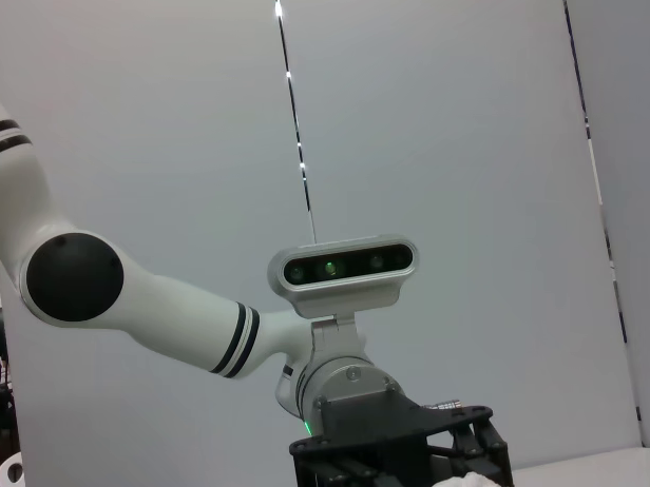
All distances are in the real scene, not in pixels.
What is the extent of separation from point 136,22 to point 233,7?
133mm

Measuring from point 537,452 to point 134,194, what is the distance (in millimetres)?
654

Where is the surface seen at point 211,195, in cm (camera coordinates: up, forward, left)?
(6.6, 87.3, 15.5)

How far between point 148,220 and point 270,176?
0.574 ft

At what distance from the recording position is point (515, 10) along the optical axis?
93.5cm

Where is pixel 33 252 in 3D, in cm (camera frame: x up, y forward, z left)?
(-0.6, 44.4, 20.0)

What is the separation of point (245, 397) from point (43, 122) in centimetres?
45.5

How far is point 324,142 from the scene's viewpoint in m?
0.899

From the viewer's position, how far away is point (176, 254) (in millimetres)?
864

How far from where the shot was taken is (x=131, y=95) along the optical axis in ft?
2.856

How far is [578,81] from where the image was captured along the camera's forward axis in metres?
0.935

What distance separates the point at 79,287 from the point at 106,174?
17.64 inches

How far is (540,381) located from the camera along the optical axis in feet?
2.941

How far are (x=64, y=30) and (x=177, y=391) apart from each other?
50.9 centimetres

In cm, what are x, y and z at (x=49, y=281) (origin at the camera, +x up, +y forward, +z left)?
(-2.6, 44.2, 18.8)

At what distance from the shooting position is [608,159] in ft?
2.927

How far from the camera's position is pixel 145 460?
0.849 m

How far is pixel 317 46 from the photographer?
907 mm
